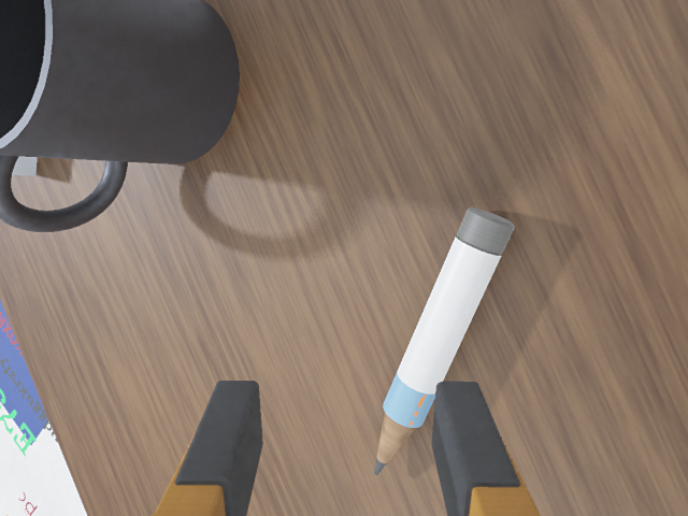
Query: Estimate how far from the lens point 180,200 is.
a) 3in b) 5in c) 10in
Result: c
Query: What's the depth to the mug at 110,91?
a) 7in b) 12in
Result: a
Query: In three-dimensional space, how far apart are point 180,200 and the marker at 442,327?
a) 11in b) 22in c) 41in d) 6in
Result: d
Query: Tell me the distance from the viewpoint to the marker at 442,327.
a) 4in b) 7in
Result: b
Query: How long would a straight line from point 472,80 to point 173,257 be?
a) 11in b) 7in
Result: b
